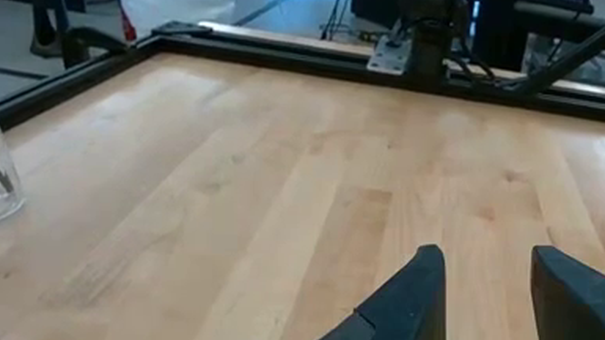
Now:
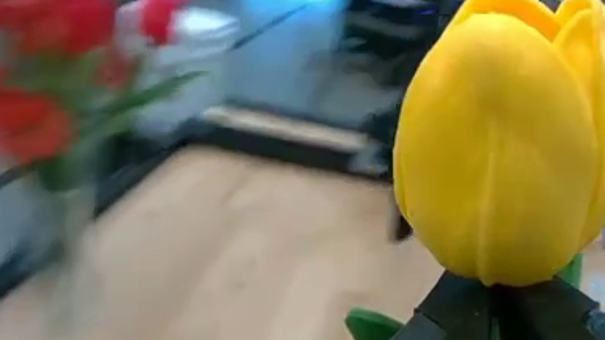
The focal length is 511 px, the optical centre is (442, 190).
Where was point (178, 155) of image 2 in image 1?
[146, 62]
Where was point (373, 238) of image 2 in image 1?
[393, 135]
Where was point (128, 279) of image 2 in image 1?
[63, 176]
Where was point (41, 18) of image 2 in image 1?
out of view
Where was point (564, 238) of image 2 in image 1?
moved
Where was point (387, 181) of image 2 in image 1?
[406, 87]
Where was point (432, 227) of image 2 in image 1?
moved
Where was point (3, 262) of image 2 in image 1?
out of view
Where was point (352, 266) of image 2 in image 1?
[368, 164]
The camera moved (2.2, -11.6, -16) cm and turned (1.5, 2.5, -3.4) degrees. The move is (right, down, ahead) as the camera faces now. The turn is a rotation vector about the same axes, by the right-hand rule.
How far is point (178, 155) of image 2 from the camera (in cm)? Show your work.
Match in image 1: (146, 62)
Lens distortion: small
With the camera's turn undone = (146, 62) rotated by (-1.5, -2.5, 3.4) degrees = (126, 55)
Parallax in y = 55 - 155 = -100 px
Pixels from centre = 55 - 190 = -135 px
Depth = (focal length × move down - pixels from centre × move ahead) / parallax = (511 × (-11.6) - (-135) × (-16)) / (-100) = (-5927.6 - 2160) / (-100) = -8087.6 / (-100) = 80.9 cm
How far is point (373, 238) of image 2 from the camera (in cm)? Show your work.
Match in image 1: (393, 135)
Lens distortion: small
With the camera's turn undone = (393, 135) rotated by (-1.5, -2.5, 3.4) degrees = (374, 145)
Parallax in y = 145 - 238 = -93 px
Pixels from centre = 145 - 190 = -45 px
Depth = (focal length × move down - pixels from centre × move ahead) / parallax = (511 × (-11.6) - (-45) × (-16)) / (-93) = (-5927.6 - 720) / (-93) = -6647.6 / (-93) = 71.5 cm
